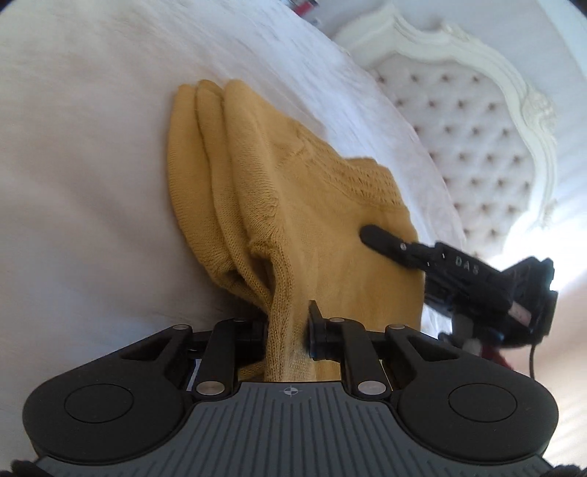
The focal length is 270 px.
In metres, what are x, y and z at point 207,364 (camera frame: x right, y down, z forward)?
(-0.023, 0.033, 0.069)

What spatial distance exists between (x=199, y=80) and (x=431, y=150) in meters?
1.386

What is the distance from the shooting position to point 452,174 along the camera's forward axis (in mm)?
1232

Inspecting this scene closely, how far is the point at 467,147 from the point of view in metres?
1.141

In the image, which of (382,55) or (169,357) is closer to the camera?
(169,357)

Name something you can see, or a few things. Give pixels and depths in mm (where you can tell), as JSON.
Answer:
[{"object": "tufted white headboard", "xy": [470, 139], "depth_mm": 1120}, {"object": "yellow knitted garment", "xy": [294, 191]}]

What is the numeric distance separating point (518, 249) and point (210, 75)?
1.777 meters

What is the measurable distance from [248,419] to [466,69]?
160.4 cm

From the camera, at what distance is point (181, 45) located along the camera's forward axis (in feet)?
0.510

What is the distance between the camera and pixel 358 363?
71 millimetres

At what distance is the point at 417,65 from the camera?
106.7cm

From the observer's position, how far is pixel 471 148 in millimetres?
1135

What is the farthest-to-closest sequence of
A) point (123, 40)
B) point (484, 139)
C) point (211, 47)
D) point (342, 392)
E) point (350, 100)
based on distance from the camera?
point (484, 139) > point (350, 100) > point (211, 47) > point (123, 40) > point (342, 392)

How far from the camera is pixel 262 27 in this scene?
336 mm

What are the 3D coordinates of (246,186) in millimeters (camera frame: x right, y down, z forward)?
(-22, -30, 131)

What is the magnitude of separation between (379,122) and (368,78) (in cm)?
30.9

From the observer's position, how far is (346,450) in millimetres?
43

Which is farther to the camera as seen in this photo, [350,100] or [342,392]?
[350,100]
